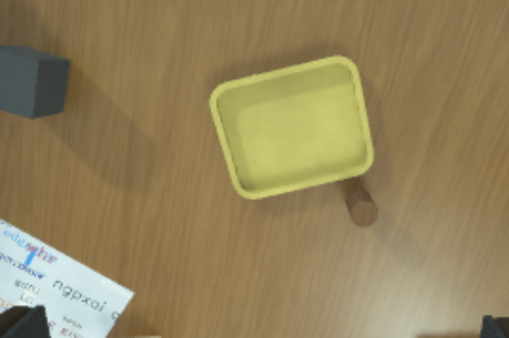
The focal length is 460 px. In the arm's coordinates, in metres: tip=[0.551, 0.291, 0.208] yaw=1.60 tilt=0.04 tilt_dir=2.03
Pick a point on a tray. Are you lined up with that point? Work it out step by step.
Tray: at (293, 128)
Spot straight below the gripper: (287, 135)
Gap right in the picture ≈ 0.004 m
Gap up in the picture ≈ 0.006 m
Picture right, in the arm's axes = (cos(yaw), sin(yaw)) = (cos(1.60), sin(1.60)) = (-0.029, 1.000)
Picture up, in the arm's axes = (-sin(yaw), cos(yaw)) = (-1.000, -0.029)
Move = gap right · picture right + gap up · picture up = 0.004 · (-0.029, 1.000) + 0.006 · (-1.000, -0.029) = (-0.006, 0.004) m
Target = tip + move = (0.551, 0.291) + (-0.006, 0.004) = (0.545, 0.295) m
Length of the move = √((-0.006)² + 0.004²) = 0.007 m
Lined up (within 0.02 m)? 0.007 < 0.02, so yes
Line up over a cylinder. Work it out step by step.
Cylinder: at (361, 207)
Spot straight below the gripper: (287, 135)
Gap right in the picture ≈ 0.061 m
Gap up in the picture ≈ -0.054 m
Picture right, in the arm's axes = (cos(yaw), sin(yaw)) = (cos(1.60), sin(1.60)) = (-0.029, 1.000)
Picture up, in the arm's axes = (-sin(yaw), cos(yaw)) = (-1.000, -0.029)
Move = gap right · picture right + gap up · picture up = 0.061 · (-0.029, 1.000) + (-0.054) · (-1.000, -0.029) = (0.052, 0.063) m
Target = tip + move = (0.551, 0.291) + (0.052, 0.063) = (0.603, 0.354) m
Length of the move = √(0.052² + 0.063²) = 0.082 m
Lined up already (within 0.02 m)? 0.082 ≥ 0.02, so no
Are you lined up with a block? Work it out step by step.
Block: at (25, 80)
Spot straight below the gripper: (287, 135)
Gap right in the picture ≈ -0.186 m
Gap up in the picture ≈ 0.042 m
Picture right, in the arm's axes = (cos(yaw), sin(yaw)) = (cos(1.60), sin(1.60)) = (-0.029, 1.000)
Picture up, in the arm's axes = (-sin(yaw), cos(yaw)) = (-1.000, -0.029)
Move = gap right · picture right + gap up · picture up = -0.186 · (-0.029, 1.000) + 0.042 · (-1.000, -0.029) = (-0.037, -0.187) m
Target = tip + move = (0.551, 0.291) + (-0.037, -0.187) = (0.514, 0.104) m
Length of the move = √((-0.037)² + (-0.187)²) = 0.191 m
Lined up (within 0.02 m)? 0.191 ≥ 0.02, so no
